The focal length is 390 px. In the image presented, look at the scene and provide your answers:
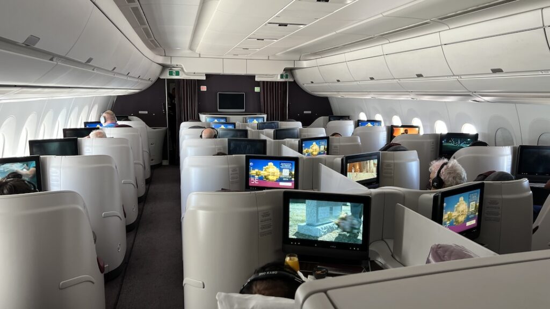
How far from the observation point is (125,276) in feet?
17.1

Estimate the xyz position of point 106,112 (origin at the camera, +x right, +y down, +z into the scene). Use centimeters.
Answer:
(-411, -103, 945)

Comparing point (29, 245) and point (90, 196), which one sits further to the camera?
point (90, 196)

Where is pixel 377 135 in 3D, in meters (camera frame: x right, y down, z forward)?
(2.71, -0.50, 10.25)

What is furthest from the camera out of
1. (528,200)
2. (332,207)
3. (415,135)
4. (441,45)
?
(415,135)

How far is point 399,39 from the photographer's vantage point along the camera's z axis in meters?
7.59

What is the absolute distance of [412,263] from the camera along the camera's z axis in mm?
2672

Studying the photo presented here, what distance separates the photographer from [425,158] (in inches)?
327

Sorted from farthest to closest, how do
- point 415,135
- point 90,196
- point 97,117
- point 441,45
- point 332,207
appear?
point 97,117
point 415,135
point 441,45
point 90,196
point 332,207

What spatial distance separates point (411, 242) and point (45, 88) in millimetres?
5622

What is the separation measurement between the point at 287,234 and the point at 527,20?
4.13m

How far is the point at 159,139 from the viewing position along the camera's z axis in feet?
44.7

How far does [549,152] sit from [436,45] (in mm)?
2524

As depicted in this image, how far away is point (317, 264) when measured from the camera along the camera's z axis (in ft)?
9.52

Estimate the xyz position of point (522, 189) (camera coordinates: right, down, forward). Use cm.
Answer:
(221, 31, 347)

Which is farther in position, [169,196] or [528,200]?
[169,196]

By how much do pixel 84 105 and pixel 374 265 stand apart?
447 inches

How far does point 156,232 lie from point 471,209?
533 centimetres

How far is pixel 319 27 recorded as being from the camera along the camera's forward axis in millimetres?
6688

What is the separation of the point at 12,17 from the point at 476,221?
12.5 ft

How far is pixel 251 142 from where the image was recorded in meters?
6.27

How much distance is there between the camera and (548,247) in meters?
4.16

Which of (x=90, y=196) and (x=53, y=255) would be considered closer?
(x=53, y=255)
